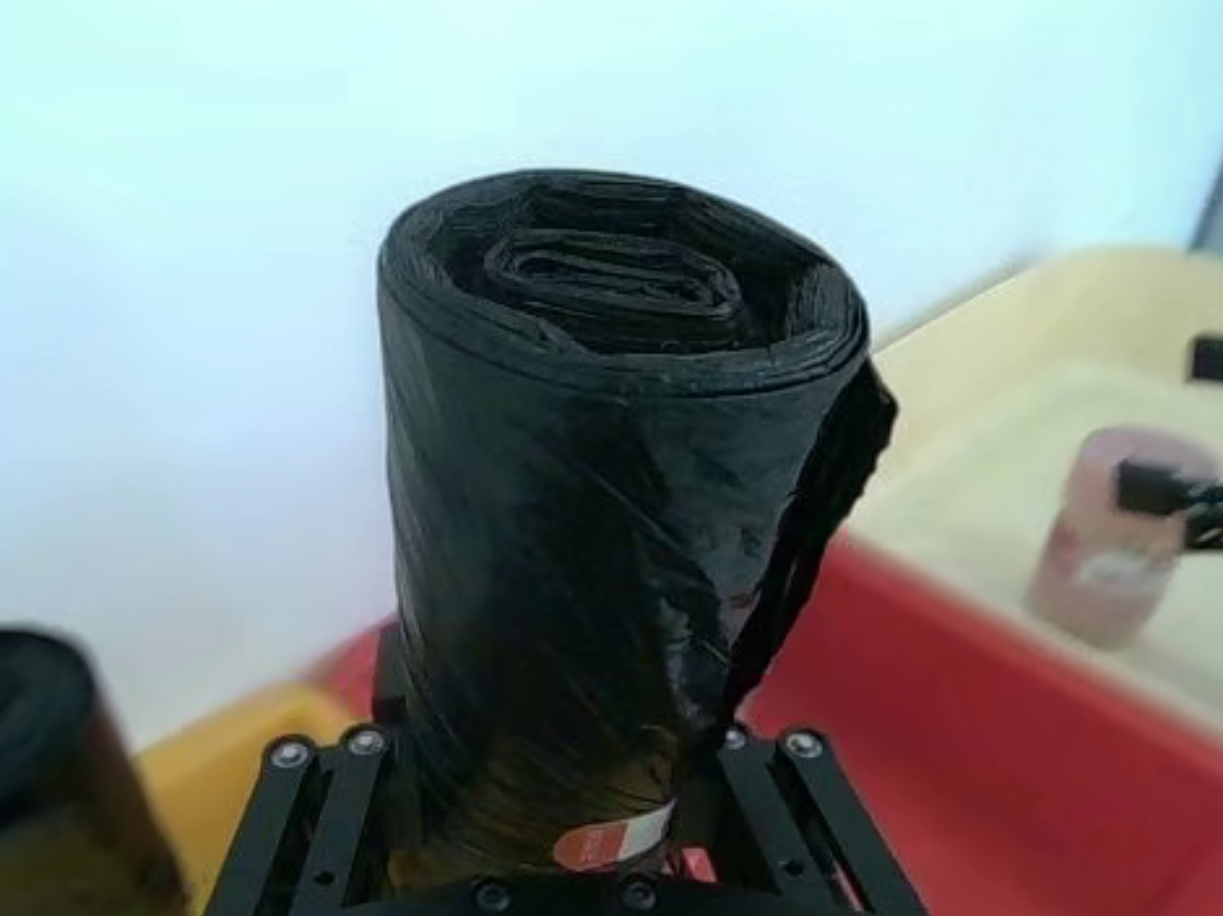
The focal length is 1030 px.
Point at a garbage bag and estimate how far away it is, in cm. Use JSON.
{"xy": [594, 664], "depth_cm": 12.0}
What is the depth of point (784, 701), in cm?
40.3
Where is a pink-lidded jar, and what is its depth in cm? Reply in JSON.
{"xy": [1107, 560], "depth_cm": 40.3}
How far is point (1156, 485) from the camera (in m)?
0.35
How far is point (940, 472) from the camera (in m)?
0.55
